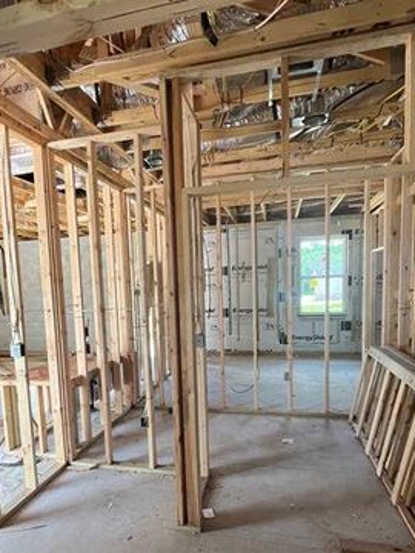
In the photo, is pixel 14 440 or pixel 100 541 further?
pixel 14 440

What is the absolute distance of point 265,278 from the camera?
8148mm

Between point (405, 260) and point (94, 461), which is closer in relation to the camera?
point (94, 461)

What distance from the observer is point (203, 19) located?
2117 millimetres

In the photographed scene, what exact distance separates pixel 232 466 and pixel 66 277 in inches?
275

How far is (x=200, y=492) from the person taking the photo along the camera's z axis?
2448 mm

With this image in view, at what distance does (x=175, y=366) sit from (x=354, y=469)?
1.82m

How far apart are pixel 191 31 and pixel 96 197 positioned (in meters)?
1.52

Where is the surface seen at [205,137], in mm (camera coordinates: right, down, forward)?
(-37, -1163, 3801)

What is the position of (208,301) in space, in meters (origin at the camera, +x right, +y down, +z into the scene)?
(-0.01, 0.52, 7.68)

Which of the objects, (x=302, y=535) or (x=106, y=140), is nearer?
(x=302, y=535)

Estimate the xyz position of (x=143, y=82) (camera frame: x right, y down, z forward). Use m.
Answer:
(-0.40, -1.14, 2.66)

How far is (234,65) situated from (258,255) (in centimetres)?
587

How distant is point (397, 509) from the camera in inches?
99.6

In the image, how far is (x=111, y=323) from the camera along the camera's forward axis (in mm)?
4977

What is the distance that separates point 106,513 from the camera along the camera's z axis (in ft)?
8.21

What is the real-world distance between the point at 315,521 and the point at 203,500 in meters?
0.75

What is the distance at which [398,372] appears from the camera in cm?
312

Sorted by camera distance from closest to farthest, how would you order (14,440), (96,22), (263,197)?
(96,22) → (14,440) → (263,197)

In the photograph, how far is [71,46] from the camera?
282cm

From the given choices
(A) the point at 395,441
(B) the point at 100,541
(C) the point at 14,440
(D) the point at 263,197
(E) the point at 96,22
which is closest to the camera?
(E) the point at 96,22

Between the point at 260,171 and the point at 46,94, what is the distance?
2622mm

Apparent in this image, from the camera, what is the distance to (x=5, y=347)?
881 centimetres
